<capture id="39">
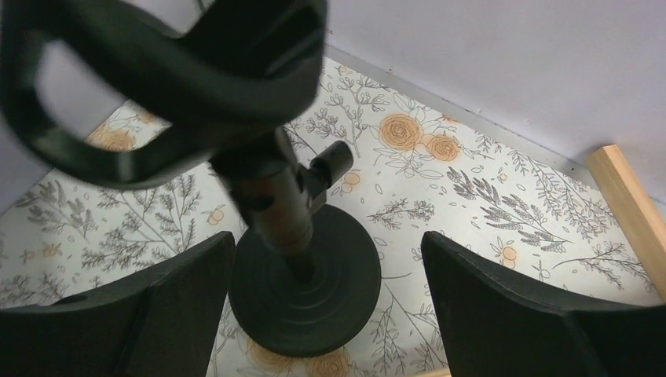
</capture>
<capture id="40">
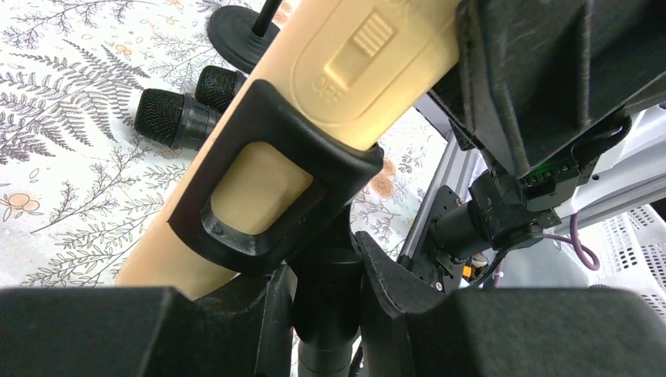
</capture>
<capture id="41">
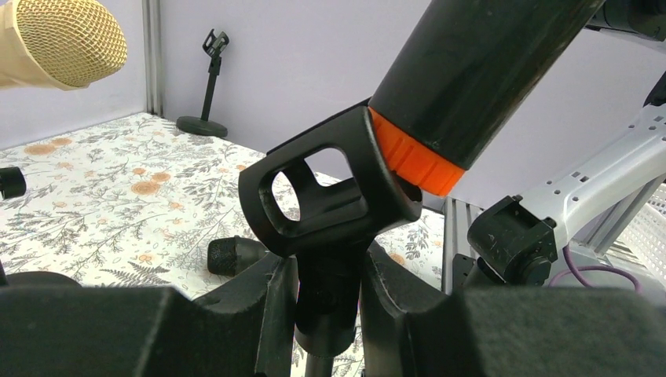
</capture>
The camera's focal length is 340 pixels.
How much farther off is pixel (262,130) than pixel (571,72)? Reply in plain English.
The depth of pixel (262,130) minus the depth of pixel (571,72) comes out to 8.6 inches.
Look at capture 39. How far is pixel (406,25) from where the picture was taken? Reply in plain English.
The depth of pixel (406,25) is 11.3 inches.
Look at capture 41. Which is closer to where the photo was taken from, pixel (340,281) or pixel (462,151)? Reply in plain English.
In the comparison between pixel (340,281) and pixel (462,151), the closer to the camera is pixel (462,151).
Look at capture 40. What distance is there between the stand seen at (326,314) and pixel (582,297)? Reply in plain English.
As the crow flies, the stand seen at (326,314) to pixel (582,297) is 3.2 inches.
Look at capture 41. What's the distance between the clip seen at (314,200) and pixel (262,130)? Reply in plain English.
From the clip seen at (314,200) to pixel (262,130) it is 28.4 inches.
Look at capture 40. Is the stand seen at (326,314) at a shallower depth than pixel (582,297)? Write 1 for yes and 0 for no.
0
